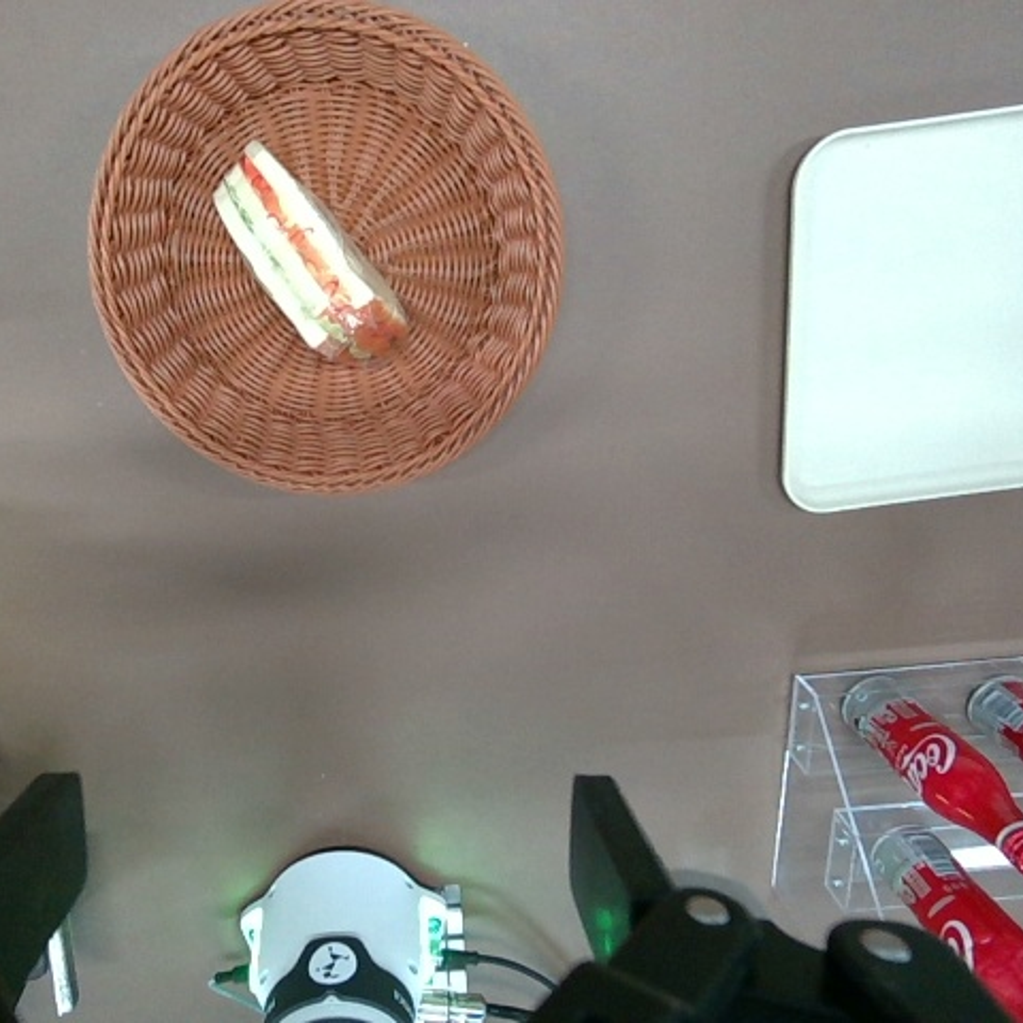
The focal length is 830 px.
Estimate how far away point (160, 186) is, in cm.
52.3
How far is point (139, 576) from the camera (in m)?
0.642
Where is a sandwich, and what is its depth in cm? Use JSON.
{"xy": [310, 252], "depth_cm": 46.1}
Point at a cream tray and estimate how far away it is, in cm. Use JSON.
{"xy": [936, 297], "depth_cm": 57.5}
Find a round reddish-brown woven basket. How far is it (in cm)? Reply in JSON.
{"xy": [177, 363], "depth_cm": 55.7}
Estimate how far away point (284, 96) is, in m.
0.514
